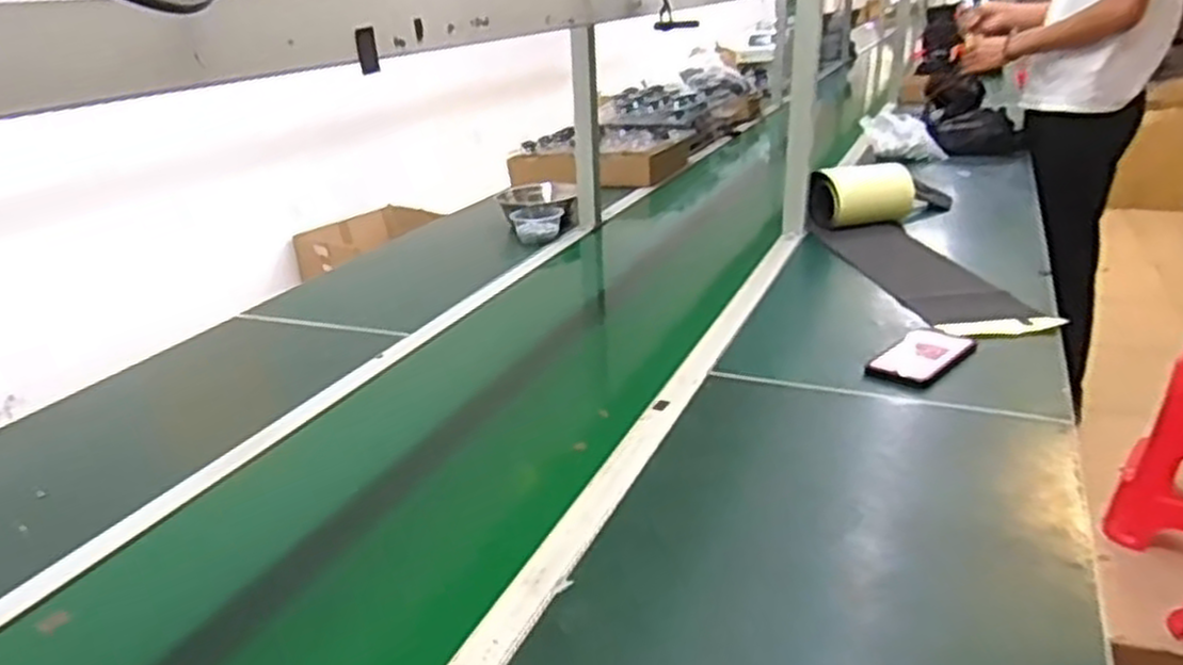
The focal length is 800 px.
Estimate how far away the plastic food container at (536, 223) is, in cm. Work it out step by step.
Endpoints: (510, 226), (563, 226)
Real span ≈ 11.7 cm
Span in pixels = 563 - 510 = 53 px
Distance from the camera = focal length * real span / span in pixels = 800 * 11.7 / 53 = 176.6 cm
